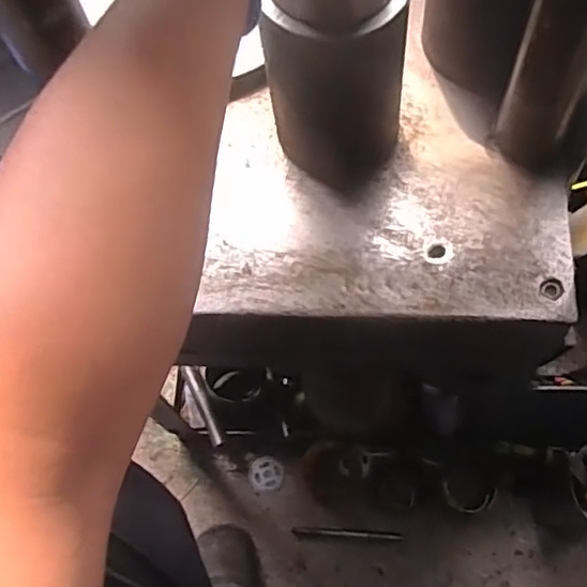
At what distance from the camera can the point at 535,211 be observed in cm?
54.0

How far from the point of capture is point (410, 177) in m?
0.568

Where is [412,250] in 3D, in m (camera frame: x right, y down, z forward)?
(0.106, -0.037, 0.537)

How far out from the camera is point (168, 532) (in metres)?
0.473

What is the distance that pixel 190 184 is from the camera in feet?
0.978

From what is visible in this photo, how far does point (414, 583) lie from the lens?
797mm

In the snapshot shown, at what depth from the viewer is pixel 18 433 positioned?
204 mm

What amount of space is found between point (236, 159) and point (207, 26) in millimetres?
285

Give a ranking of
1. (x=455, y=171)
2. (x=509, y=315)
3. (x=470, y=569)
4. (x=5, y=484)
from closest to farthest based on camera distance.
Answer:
1. (x=5, y=484)
2. (x=509, y=315)
3. (x=455, y=171)
4. (x=470, y=569)

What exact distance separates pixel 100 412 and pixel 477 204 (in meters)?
0.415

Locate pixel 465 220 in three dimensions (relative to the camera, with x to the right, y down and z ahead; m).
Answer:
(0.154, -0.064, 0.542)

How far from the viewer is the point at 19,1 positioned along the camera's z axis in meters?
0.485

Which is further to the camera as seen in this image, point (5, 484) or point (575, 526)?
point (575, 526)

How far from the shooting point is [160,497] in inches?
19.19

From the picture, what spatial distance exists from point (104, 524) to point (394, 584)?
0.668 metres

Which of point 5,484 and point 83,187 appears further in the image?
point 83,187

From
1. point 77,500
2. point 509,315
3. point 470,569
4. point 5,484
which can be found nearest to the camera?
point 5,484

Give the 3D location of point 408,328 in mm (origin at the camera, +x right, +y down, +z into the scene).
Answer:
(155, 47, 802)

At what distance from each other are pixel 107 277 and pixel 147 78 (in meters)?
0.099

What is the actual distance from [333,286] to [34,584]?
36.5 centimetres

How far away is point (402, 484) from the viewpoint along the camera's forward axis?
2.714ft

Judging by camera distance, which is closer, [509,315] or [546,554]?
[509,315]

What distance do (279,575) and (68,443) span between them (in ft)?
2.314
